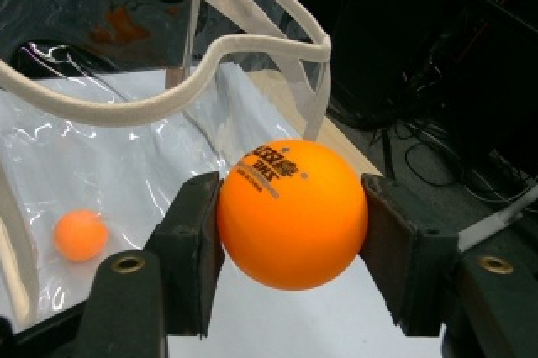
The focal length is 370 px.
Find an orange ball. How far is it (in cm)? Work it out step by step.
Position in the image: (81, 234)
Edge pixels: (81, 210), (81, 259)
Size in pixels = 259 - 210 = 49 px
Actual size ≈ 3.8 cm
Depth = focal length · actual size / size in pixels = 370 · 3.8 / 49 = 28.7 cm
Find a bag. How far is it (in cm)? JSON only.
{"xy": [93, 113], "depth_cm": 12.7}
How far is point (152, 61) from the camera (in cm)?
44.2
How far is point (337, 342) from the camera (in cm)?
31.5
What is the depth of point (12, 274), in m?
0.272
